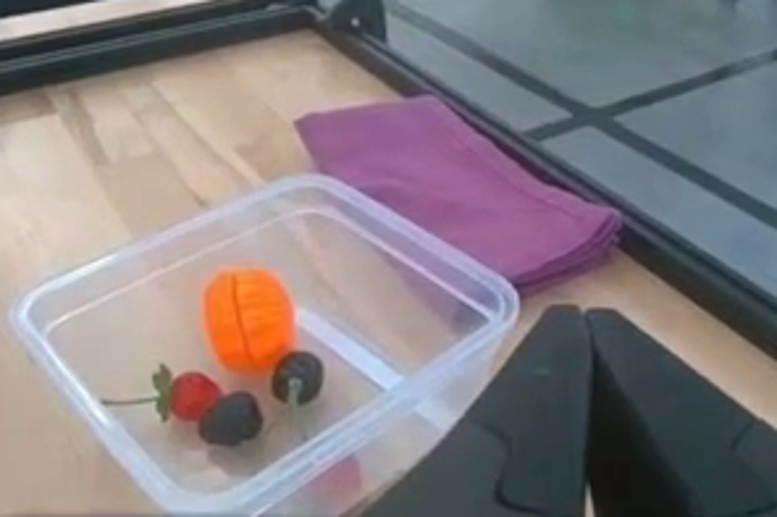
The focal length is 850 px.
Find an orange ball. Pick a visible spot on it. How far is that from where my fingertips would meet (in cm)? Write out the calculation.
Where the fingertips would meet: pixel (588, 355), depth ≈ 10.9 cm
Orange ball: pixel (250, 305), depth ≈ 40.6 cm
Forward = object depth − fingertip depth = 40.6 − 10.9 = 29.7 cm
Right of the fingertips ≈ -13.2 cm
Down from the fingertips ≈ 2.7 cm
Straight-line distance = √(forward² + right² + down²) = √(29.7² + (-13.2)² + 2.7²) = 32.6 cm
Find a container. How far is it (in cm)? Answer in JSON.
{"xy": [408, 310], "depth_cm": 45.0}
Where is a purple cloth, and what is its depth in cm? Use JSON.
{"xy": [395, 148], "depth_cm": 59.5}
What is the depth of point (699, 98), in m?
2.696
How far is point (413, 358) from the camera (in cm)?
43.7
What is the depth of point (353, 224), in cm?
44.0
